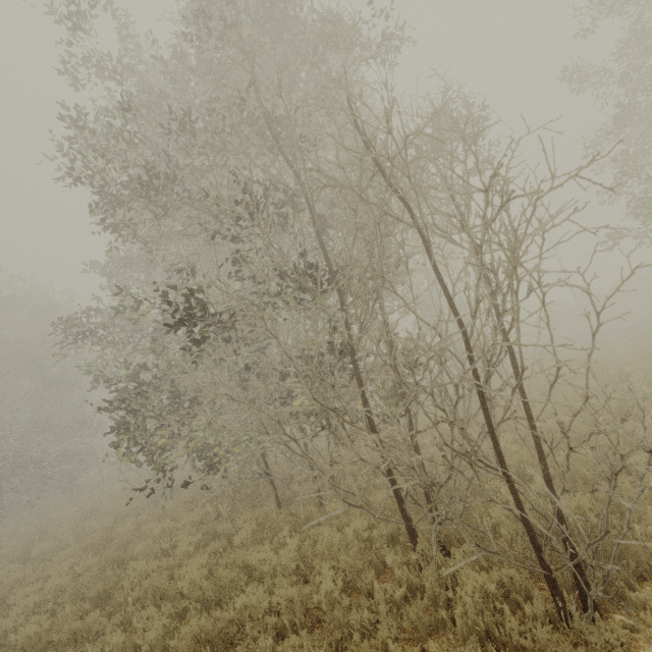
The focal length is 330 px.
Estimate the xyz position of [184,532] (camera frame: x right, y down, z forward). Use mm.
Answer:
(-3774, 5517, 8719)

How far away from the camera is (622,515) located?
15.9ft

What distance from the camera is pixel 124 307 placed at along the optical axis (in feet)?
21.0

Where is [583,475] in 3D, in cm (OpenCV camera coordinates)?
(440, 255, 558)

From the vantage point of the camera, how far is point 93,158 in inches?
240

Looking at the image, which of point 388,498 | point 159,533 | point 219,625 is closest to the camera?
point 219,625

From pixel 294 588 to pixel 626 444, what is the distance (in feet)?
22.4

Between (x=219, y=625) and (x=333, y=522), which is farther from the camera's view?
(x=333, y=522)

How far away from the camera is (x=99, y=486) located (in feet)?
72.2

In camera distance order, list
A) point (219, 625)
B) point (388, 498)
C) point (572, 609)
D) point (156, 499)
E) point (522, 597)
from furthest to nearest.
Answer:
1. point (156, 499)
2. point (388, 498)
3. point (219, 625)
4. point (522, 597)
5. point (572, 609)

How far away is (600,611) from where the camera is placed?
371 cm

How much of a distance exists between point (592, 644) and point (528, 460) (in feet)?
13.2

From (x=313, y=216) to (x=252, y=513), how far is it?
25.1 ft

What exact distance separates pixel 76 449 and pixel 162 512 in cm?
1669

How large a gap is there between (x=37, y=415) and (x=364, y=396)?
27.3 metres

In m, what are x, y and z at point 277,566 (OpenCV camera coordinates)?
(-0.87, 4.33, 5.86)

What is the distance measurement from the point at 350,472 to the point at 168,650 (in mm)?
5319

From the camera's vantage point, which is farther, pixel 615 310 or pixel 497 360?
pixel 615 310

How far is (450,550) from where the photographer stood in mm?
5008

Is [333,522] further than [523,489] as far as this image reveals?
Yes

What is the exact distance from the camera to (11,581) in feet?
30.2

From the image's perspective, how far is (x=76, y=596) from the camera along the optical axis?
7320mm

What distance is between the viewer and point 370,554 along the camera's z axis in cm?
543
